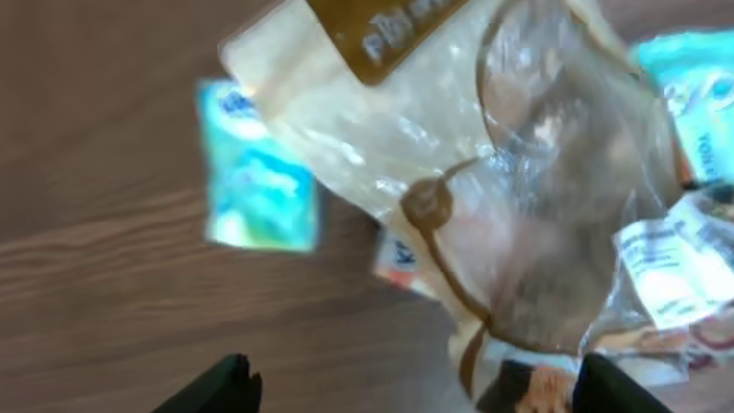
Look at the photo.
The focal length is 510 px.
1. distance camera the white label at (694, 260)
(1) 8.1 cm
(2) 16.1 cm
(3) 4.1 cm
(2)
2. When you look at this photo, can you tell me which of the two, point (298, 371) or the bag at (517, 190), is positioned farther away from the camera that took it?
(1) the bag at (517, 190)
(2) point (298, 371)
(2)
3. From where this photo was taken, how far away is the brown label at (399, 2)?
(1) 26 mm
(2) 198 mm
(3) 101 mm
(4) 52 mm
(2)
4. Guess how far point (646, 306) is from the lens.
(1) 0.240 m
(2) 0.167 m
(2)
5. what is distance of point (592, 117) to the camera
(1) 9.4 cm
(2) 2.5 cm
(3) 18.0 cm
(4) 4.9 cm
(3)
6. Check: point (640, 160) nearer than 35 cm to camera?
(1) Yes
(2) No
(1)
